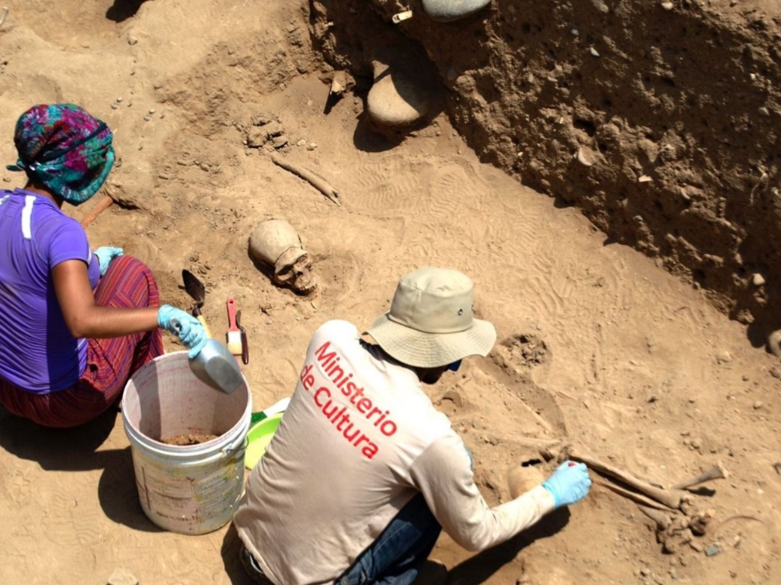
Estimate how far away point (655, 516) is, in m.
3.46
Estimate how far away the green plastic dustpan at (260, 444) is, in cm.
391.4
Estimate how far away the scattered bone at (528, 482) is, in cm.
358.2
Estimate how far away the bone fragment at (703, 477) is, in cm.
349.2
